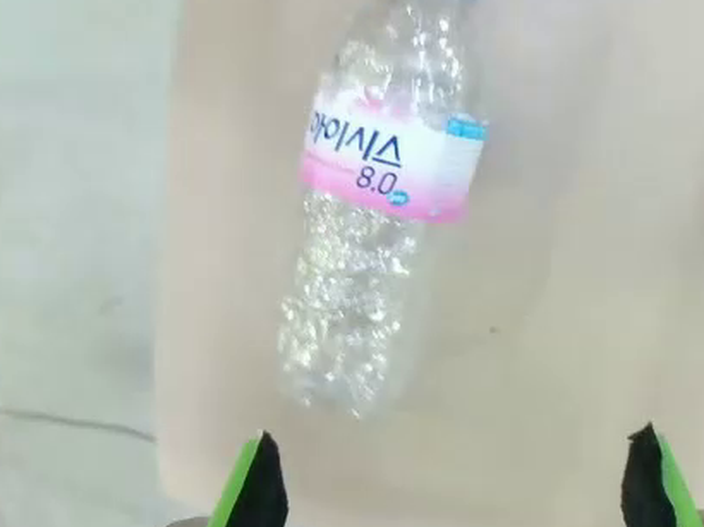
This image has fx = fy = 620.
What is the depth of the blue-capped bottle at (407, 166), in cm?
18.9
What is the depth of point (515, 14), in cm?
20.5
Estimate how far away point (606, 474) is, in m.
0.26
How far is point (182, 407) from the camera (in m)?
0.27
